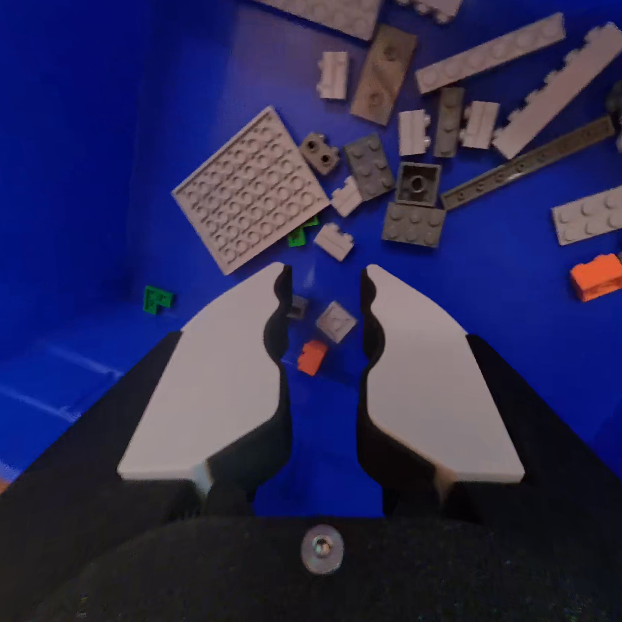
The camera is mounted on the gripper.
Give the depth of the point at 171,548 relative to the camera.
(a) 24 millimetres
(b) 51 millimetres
b
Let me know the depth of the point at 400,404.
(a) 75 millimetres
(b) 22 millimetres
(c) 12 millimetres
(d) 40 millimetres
a
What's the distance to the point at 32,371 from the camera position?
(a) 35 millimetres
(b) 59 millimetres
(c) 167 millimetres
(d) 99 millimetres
c
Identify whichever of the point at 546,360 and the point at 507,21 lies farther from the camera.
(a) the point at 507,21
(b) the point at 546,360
b
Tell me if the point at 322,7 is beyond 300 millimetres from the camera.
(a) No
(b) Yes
a
